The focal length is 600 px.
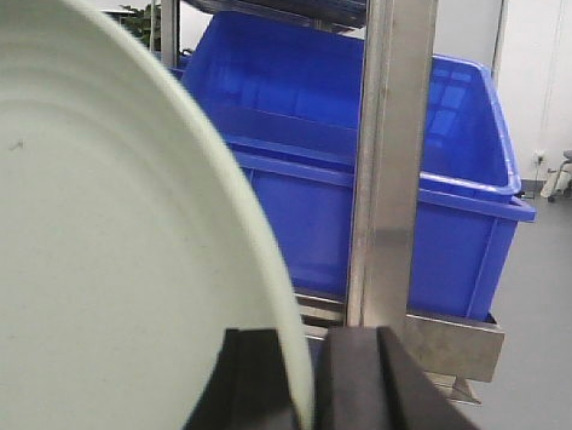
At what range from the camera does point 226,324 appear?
0.137 meters

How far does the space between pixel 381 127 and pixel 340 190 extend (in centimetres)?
10.9

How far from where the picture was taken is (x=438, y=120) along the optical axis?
947 mm

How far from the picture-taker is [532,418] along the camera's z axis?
169.7 centimetres

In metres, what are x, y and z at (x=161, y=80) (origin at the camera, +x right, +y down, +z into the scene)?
(-0.024, -0.026, 0.116)

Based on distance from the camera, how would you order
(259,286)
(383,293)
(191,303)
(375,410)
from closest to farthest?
(375,410), (259,286), (191,303), (383,293)

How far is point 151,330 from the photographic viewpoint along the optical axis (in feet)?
0.486

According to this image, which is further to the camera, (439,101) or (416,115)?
(439,101)

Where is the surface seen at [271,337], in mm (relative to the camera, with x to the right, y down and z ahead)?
(-2, 21, 105)

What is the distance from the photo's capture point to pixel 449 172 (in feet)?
3.026

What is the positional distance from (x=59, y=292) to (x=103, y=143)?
0.043 metres

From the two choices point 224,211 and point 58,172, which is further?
point 58,172

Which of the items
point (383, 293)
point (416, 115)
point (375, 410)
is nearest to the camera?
point (375, 410)

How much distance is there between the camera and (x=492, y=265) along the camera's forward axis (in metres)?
0.690

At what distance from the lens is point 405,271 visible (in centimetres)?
62.5

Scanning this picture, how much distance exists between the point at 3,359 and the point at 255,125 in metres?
0.773

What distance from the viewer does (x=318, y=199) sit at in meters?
0.682

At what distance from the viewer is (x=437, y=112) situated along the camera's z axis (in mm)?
940

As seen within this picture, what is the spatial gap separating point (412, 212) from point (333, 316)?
15.8cm

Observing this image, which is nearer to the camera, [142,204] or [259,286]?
[259,286]

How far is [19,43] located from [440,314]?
2.056 feet

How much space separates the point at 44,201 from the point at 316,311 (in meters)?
0.547

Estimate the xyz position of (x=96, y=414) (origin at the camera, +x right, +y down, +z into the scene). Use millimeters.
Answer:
(-48, 51, 156)
